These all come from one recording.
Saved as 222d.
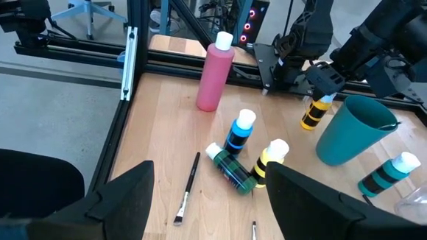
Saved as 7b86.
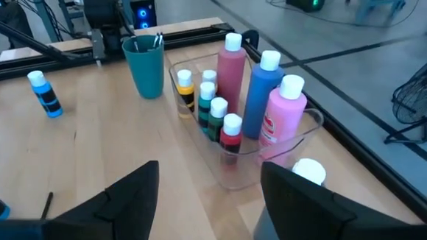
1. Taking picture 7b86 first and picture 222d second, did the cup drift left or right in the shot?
Right
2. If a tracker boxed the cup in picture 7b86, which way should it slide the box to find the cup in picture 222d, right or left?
Right
